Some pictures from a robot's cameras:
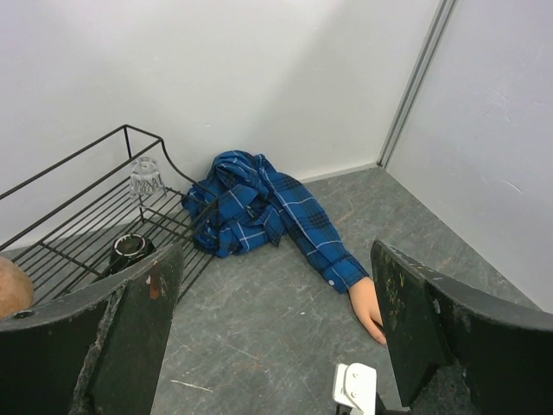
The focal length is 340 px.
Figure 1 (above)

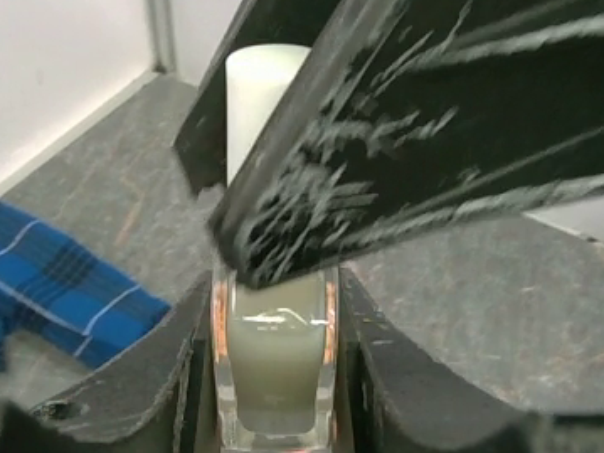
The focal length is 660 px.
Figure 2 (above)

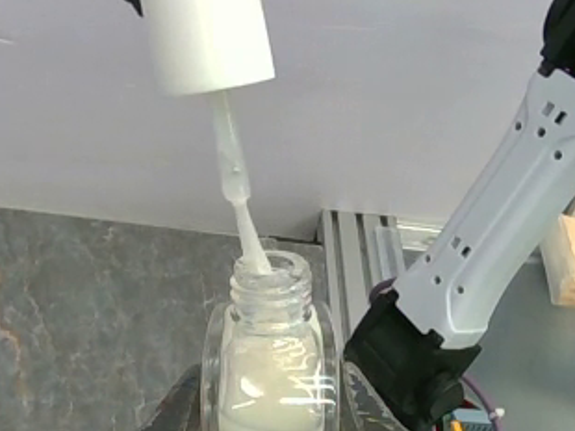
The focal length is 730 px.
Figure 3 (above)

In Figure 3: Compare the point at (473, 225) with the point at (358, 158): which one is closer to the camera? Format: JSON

{"estimate": "point at (473, 225)"}

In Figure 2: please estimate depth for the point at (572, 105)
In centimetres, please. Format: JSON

{"estimate_cm": 9.3}

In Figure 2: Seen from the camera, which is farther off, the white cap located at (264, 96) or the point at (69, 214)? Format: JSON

{"estimate": "point at (69, 214)"}

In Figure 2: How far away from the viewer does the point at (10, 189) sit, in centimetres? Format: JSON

{"estimate_cm": 78.3}

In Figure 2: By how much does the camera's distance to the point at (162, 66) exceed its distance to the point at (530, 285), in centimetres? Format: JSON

{"estimate_cm": 27.2}

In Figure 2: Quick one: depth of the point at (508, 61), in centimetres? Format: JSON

{"estimate_cm": 8.7}

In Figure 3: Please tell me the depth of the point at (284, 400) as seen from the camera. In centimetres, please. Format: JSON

{"estimate_cm": 10.1}

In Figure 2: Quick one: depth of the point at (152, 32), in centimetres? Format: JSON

{"estimate_cm": 95.7}

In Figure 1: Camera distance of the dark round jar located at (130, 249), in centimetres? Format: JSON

{"estimate_cm": 55.1}

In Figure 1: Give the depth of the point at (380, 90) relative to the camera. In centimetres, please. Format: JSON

{"estimate_cm": 91.1}

